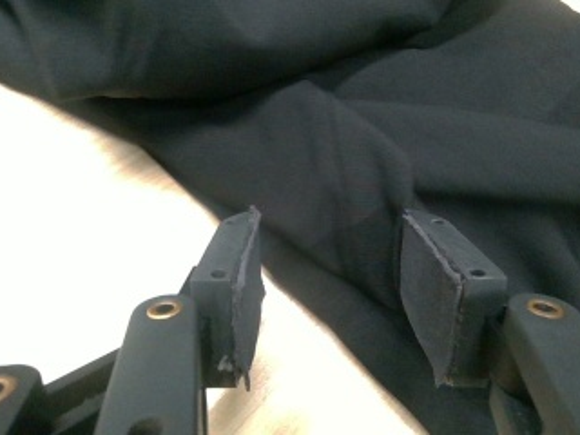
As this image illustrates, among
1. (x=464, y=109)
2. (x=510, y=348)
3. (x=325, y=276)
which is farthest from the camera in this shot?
(x=464, y=109)

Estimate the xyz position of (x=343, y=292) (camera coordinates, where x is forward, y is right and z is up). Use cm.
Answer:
(10.4, 1.4, -2.0)

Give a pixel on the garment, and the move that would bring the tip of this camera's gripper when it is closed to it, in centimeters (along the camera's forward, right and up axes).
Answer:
(345, 173), offset (-0.2, 0.5, 2.0)

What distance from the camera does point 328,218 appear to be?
0.106m

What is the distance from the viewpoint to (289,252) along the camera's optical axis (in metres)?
0.109

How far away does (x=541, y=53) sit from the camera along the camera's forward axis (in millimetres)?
173

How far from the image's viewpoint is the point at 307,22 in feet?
0.413

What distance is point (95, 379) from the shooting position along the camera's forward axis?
63 millimetres

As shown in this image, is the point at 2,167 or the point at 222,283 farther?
the point at 2,167

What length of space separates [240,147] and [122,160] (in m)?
0.038

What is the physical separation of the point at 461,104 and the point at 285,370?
0.386 ft

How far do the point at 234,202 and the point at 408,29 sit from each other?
11.1 cm

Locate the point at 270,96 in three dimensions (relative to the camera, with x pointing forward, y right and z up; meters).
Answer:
(0.125, -0.006, 0.038)

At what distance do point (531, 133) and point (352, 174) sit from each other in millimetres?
72

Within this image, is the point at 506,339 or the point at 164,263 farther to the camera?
the point at 164,263

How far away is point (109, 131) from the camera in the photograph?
12.7cm

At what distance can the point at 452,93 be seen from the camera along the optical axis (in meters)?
0.155

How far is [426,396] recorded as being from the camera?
9.4 centimetres
